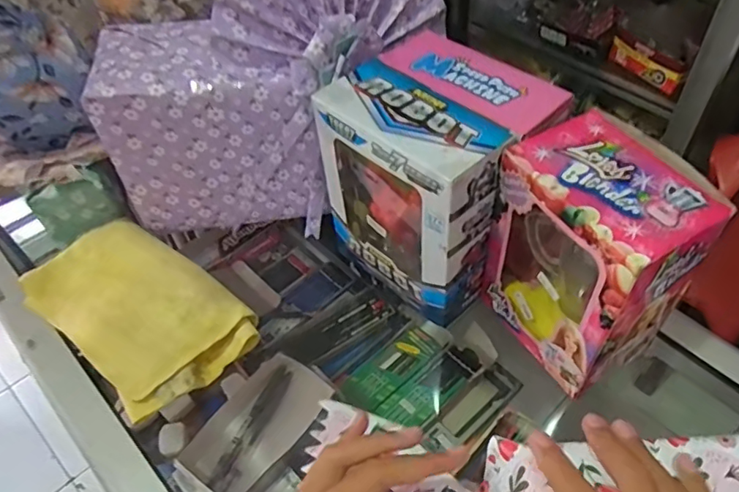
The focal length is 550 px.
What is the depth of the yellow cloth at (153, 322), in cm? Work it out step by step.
Edges: (80, 236), (210, 385)
True span ≈ 14.6 cm
Span in pixels = √((210 - 80)² + (385 - 236)²) = 198 px
Distance from the camera = focal length × true span / span in pixels = 550 × 14.6 / 198 = 40.6 cm
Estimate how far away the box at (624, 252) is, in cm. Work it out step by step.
Edges: (677, 155), (525, 347)
True span ≈ 16.0 cm
Span in pixels = √((677 - 525)² + (347 - 155)²) = 245 px
Distance from the camera = focal length × true span / span in pixels = 550 × 16.0 / 245 = 35.9 cm
